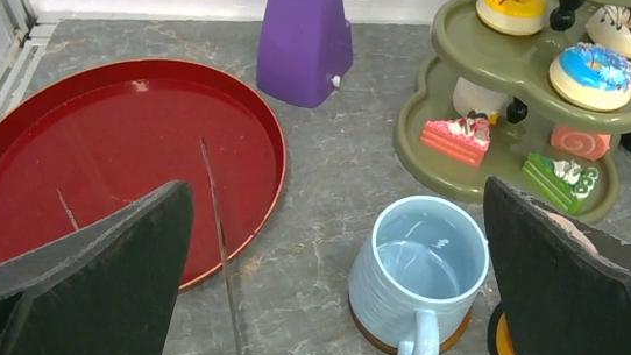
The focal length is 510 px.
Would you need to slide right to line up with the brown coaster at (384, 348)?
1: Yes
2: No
1
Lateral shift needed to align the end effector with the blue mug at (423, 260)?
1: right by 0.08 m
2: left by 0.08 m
1
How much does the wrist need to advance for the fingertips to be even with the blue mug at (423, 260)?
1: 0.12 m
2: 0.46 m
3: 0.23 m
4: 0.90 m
1
